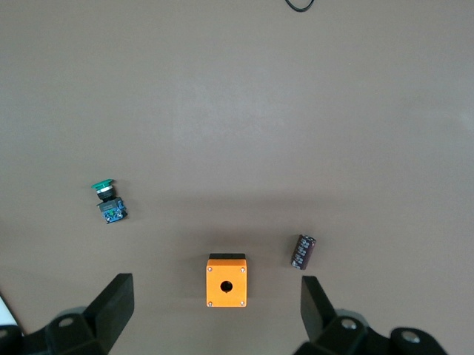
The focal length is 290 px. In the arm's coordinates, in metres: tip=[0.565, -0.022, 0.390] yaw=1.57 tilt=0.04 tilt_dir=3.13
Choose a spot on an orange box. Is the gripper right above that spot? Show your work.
Orange box: pixel (226, 270)
Where the gripper would land: (231, 194)
Gap right in the image ≈ -0.011 m
Gap up in the image ≈ -0.129 m
Image right, in the arm's axes = (cos(yaw), sin(yaw)) = (cos(1.57), sin(1.57)) = (0.001, 1.000)
Image up, in the arm's axes = (-sin(yaw), cos(yaw)) = (-1.000, 0.001)
Move = gap right × image right + gap up × image up = -0.011 × (0.001, 1.000) + (-0.129) × (-1.000, 0.001) = (0.129, -0.011) m
Target = tip + move = (0.565, -0.022) + (0.129, -0.011) = (0.694, -0.033) m
Distance to move = √(0.129² + (-0.011)²) = 0.129 m
Lined up (within 0.02 m)? 0.129 ≥ 0.02, so no
